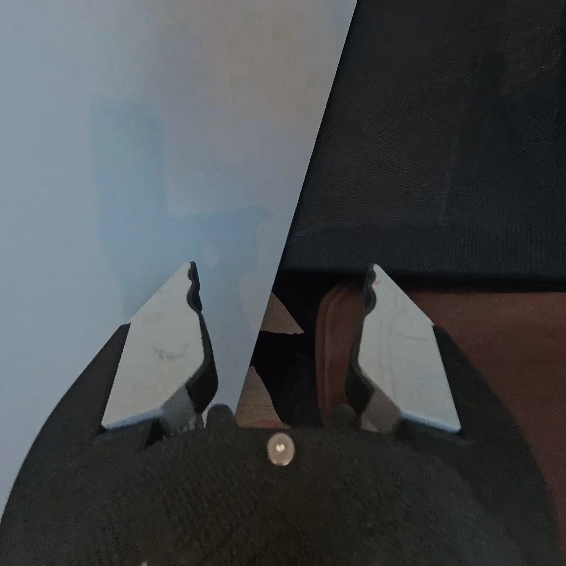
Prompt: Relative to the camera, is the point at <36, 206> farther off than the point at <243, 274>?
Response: Nope

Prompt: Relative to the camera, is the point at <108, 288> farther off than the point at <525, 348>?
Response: Yep

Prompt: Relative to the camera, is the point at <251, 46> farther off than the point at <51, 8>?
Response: Yep

